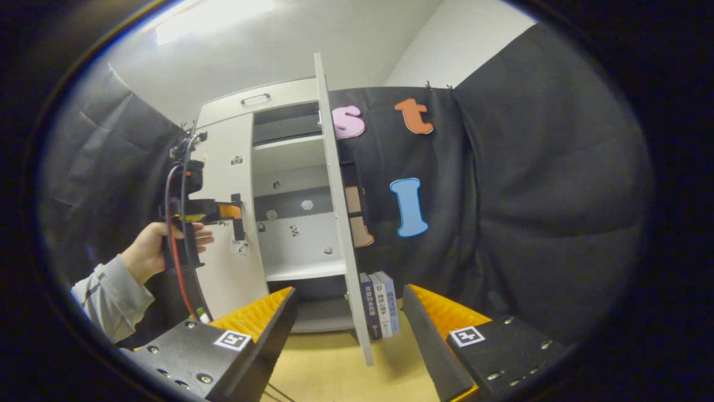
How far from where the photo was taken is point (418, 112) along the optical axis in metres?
0.906

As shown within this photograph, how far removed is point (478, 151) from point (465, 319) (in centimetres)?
98.4

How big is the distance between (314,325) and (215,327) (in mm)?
582

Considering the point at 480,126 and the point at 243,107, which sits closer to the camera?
the point at 243,107

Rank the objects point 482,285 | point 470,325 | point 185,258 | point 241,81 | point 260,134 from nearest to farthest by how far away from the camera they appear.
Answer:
point 470,325
point 185,258
point 260,134
point 482,285
point 241,81

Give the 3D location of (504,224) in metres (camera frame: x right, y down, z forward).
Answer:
(0.652, 0.108, 0.697)

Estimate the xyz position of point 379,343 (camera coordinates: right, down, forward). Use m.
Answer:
(0.077, 0.505, 0.476)

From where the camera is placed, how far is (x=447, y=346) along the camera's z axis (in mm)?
66

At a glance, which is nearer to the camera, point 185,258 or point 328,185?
point 185,258

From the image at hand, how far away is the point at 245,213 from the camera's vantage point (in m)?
0.428

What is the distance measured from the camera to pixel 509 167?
661mm

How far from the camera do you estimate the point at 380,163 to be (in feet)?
2.797

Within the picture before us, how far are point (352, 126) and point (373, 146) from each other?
0.145 m

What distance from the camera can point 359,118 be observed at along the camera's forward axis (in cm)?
88.4

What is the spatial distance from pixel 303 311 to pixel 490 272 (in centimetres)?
86.8

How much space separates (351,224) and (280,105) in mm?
556

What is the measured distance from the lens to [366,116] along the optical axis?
2.918 feet

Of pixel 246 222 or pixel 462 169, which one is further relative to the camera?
pixel 462 169

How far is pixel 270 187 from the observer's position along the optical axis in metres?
0.704

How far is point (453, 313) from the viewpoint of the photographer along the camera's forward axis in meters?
0.096

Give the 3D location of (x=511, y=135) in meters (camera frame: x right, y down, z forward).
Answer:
(0.668, -0.324, 0.627)

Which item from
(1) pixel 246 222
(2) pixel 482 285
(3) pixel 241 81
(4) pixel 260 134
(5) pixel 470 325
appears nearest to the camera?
(5) pixel 470 325

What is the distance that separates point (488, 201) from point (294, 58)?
1.931m
